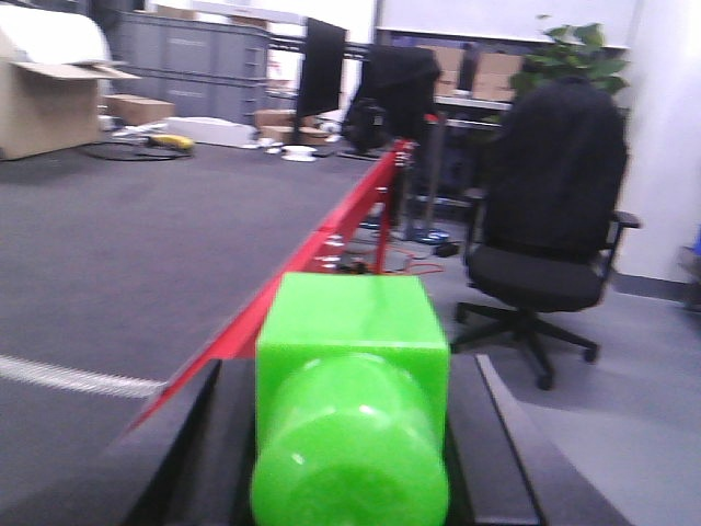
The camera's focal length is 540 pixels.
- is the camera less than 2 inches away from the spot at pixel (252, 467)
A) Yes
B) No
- B
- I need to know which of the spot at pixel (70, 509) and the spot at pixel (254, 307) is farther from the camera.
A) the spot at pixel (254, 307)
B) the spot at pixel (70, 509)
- A
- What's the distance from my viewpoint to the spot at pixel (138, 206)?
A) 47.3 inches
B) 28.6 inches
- A
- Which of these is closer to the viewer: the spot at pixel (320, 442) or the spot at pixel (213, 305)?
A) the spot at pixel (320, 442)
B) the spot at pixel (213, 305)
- A
